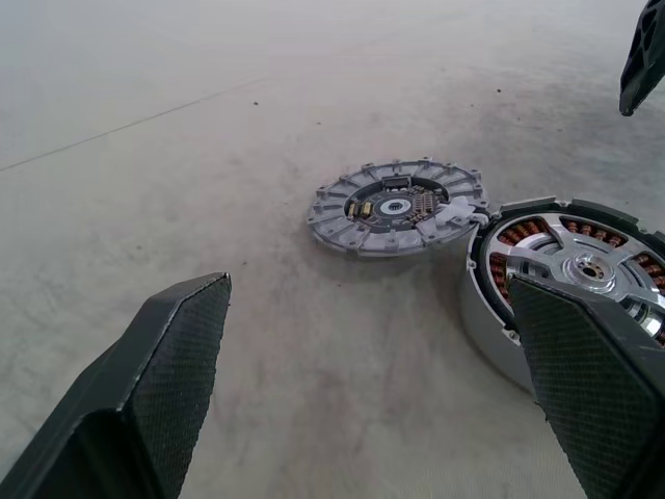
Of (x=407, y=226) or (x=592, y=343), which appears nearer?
(x=592, y=343)

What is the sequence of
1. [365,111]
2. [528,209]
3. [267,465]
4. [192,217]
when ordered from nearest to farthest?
[267,465]
[528,209]
[192,217]
[365,111]

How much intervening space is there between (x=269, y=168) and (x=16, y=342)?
16.5 cm

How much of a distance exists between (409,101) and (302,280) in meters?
0.188

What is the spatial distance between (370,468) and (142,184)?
223mm

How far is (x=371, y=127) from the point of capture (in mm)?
292

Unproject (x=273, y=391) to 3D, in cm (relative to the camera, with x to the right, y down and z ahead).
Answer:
(-2.3, 5.4, 16.0)

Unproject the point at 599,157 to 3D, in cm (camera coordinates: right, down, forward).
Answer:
(16.8, -6.1, 25.6)

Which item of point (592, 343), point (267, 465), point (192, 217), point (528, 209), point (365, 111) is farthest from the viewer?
point (365, 111)

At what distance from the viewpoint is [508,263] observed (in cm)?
16.2

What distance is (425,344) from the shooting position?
0.172 metres

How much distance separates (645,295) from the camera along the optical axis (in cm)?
14.4

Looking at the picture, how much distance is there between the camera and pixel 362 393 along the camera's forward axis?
0.159 metres

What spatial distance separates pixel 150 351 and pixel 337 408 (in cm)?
10.6

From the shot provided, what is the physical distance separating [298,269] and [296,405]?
0.226 feet

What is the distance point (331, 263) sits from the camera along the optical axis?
0.672ft

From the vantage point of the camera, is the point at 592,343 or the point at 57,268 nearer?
the point at 592,343

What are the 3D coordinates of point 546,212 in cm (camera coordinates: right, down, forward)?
(9.4, -1.8, 17.9)

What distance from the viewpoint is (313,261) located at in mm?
207

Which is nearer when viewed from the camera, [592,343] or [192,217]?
[592,343]

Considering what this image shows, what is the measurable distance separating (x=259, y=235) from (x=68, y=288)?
0.103 m

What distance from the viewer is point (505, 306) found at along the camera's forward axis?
148 mm

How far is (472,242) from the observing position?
0.572 ft
